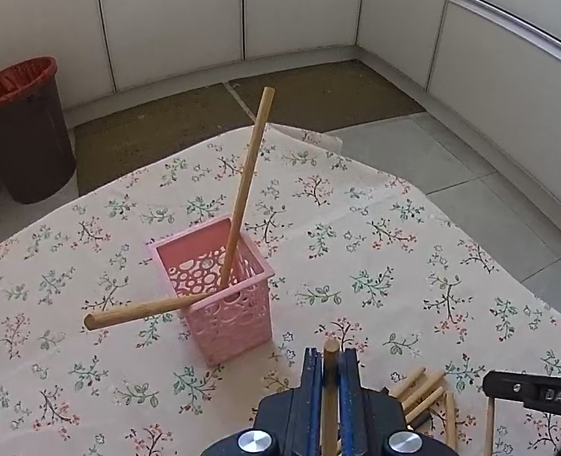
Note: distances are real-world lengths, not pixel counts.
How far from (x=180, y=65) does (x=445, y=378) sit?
113.2 centimetres

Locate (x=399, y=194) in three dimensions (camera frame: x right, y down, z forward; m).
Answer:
(0.152, -0.044, 0.515)

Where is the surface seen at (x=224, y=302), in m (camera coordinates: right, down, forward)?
(-0.042, 0.055, 0.304)

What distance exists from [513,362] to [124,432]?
0.376 metres

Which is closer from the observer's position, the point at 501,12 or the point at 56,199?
the point at 501,12

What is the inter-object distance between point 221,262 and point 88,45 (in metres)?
0.949

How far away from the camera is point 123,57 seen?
1.058m

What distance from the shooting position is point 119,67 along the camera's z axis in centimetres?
107.5

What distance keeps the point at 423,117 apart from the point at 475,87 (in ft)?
0.812

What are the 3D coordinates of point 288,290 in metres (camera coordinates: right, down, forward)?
(0.008, 0.063, 0.416)

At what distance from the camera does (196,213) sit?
48.9 cm

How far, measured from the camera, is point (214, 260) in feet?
1.206

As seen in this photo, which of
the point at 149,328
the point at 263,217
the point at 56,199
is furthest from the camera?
the point at 56,199

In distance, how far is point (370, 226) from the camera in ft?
1.561

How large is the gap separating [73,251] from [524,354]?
1.700 ft

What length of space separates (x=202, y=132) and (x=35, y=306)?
30.19 inches

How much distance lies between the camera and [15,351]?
367 mm

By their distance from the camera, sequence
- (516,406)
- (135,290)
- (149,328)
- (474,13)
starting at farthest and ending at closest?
(474,13) > (135,290) > (149,328) > (516,406)

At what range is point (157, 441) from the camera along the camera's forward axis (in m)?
0.308

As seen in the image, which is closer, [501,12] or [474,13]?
[501,12]

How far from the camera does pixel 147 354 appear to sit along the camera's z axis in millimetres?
368

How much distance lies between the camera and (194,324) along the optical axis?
0.302m
